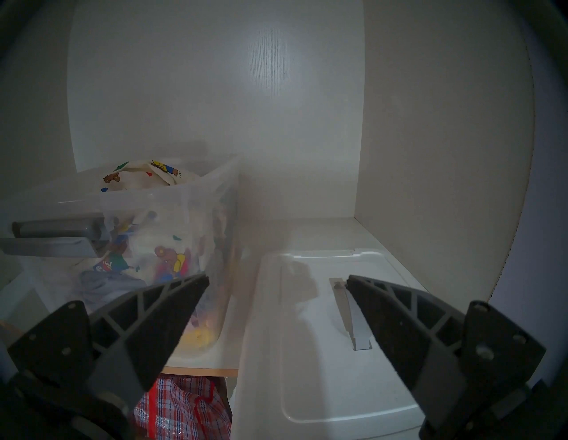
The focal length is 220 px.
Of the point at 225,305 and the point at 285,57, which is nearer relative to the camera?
the point at 225,305

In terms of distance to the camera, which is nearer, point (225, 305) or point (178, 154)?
point (225, 305)

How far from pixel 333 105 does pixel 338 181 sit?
0.23 metres

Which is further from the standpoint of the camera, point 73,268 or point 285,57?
point 285,57

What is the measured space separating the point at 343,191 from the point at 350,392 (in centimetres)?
59.5

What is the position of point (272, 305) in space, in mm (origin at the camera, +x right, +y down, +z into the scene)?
(-14, 140, 334)

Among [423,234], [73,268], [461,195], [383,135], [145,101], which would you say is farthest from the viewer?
[145,101]

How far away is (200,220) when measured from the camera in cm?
20.8

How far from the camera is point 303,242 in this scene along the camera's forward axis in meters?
0.56

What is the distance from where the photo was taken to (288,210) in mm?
726

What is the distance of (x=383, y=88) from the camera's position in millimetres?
502

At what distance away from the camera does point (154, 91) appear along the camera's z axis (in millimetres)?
573

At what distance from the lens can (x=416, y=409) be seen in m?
0.17

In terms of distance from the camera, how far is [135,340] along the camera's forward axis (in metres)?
0.06

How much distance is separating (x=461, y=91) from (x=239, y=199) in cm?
61.2

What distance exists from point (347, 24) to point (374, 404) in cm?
83.6

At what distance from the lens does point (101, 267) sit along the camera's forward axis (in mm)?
177

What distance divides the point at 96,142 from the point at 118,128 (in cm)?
10.0

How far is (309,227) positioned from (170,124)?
52.2 cm

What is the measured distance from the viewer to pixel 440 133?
13.02 inches

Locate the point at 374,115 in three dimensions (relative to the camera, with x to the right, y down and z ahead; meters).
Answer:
(0.257, -0.279, 0.563)

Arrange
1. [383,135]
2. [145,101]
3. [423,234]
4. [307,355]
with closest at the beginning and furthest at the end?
1. [307,355]
2. [423,234]
3. [383,135]
4. [145,101]

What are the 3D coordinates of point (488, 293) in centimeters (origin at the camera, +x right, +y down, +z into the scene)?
(28.4, 10.4, 24.0)
